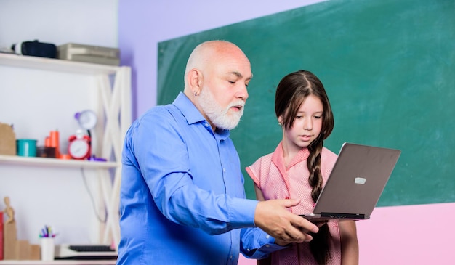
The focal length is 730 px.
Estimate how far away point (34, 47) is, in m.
4.457
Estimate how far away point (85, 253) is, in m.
4.410
